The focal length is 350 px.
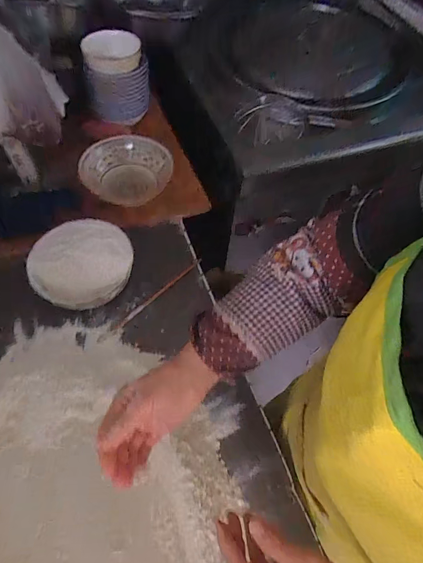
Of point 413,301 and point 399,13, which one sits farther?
point 399,13

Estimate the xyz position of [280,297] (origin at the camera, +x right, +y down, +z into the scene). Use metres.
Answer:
(0.077, 0.021, 0.401)

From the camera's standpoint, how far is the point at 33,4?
2.457 feet

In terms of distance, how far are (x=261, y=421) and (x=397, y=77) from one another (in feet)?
4.172

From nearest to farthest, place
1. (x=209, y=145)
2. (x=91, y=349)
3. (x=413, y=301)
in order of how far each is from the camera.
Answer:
1. (x=413, y=301)
2. (x=91, y=349)
3. (x=209, y=145)

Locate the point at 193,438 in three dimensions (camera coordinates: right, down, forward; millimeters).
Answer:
(-28, 247, 520)

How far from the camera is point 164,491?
0.464 meters

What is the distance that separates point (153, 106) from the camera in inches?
35.43

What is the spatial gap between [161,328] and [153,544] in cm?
34.4

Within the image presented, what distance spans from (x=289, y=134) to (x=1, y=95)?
2.469ft

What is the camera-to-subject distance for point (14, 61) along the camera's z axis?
2.062 feet

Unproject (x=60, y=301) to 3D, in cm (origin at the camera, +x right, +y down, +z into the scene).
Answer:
(-26.7, 3.9, 60.8)

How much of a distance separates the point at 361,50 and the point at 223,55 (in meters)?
0.475

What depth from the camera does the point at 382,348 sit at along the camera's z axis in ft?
0.690

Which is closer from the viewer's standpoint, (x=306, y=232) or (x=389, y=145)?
(x=306, y=232)

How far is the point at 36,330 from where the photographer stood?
2.053 feet

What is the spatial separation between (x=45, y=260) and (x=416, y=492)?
62.2 cm

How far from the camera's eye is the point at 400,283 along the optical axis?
0.714 feet

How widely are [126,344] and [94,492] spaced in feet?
0.807

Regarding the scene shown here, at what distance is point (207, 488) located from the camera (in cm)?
47.3

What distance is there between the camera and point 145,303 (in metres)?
0.675

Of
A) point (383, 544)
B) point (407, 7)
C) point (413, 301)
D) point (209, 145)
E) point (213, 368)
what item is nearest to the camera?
point (413, 301)

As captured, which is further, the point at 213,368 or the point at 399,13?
the point at 399,13
